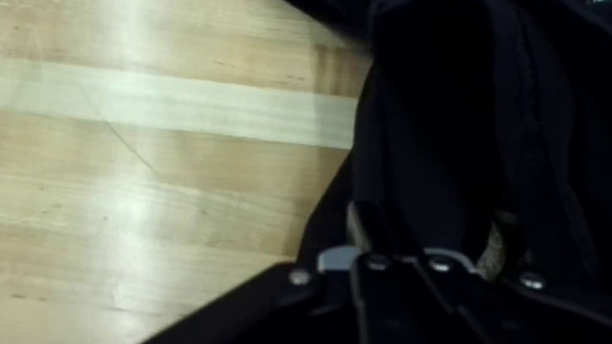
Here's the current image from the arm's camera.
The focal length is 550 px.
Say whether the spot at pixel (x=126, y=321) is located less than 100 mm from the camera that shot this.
no
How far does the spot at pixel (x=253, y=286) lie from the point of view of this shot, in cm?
11.8 cm
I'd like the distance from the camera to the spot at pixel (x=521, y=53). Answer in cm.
17.3 cm
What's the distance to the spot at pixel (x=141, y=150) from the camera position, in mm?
255 mm
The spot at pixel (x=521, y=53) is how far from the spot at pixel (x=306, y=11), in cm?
13.2 cm
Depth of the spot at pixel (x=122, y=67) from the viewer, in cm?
26.5 cm
